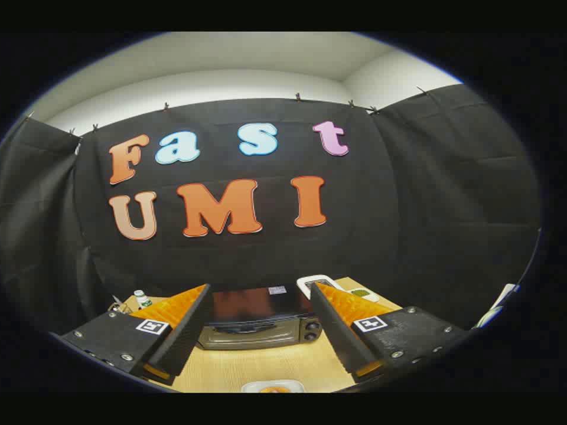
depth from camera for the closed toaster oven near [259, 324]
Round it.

about 41 cm

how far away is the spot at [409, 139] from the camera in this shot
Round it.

about 87 cm

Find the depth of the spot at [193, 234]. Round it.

about 79 cm

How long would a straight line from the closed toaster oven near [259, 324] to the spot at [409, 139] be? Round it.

about 124 cm

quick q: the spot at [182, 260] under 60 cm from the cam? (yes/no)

no

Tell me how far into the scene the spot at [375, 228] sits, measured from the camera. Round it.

about 98 cm

